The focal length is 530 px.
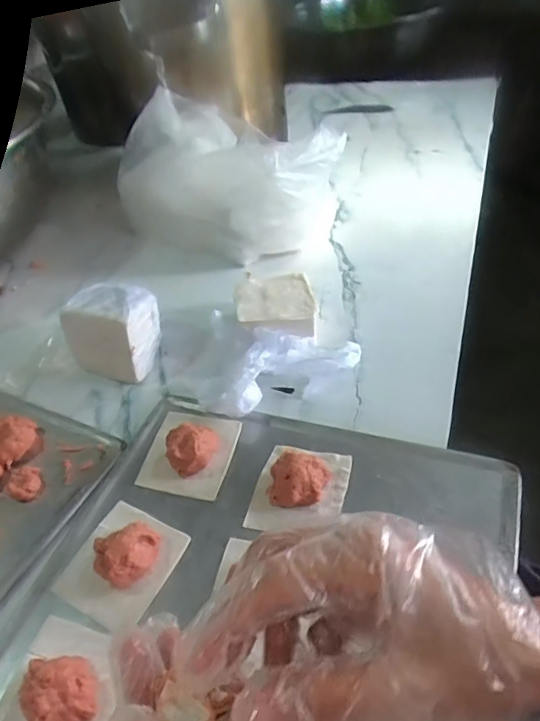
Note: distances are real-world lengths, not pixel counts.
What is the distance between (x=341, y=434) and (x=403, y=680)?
297mm

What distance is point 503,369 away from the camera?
1.582 meters

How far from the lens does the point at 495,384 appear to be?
153.8cm

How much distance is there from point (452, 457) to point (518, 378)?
1233 mm

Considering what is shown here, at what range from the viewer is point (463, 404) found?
1.506 meters

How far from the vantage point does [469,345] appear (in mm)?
1656

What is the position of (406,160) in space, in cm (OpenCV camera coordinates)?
(23.1, -33.9, 89.7)

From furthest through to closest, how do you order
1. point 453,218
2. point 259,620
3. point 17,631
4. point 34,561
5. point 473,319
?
point 473,319 → point 453,218 → point 34,561 → point 17,631 → point 259,620

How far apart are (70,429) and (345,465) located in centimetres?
27.1

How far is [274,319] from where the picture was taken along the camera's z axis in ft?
1.776

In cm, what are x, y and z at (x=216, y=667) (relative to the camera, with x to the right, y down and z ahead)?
(-1.9, 10.8, 18.6)

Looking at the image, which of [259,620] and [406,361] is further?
[406,361]

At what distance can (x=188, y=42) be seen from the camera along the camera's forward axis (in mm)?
654

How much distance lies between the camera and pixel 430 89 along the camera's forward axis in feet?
3.511

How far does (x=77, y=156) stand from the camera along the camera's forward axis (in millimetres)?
1040

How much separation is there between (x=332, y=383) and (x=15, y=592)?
1.048 ft

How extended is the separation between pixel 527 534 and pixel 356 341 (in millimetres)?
1009

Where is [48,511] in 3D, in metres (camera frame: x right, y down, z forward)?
(-0.191, 0.130, 0.455)

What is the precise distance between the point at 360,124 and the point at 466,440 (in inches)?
34.59

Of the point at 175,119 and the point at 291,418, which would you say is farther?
the point at 175,119

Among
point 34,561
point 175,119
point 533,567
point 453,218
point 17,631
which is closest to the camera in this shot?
point 17,631

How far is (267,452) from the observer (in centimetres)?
47.5

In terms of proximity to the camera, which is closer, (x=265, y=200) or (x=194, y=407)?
(x=194, y=407)
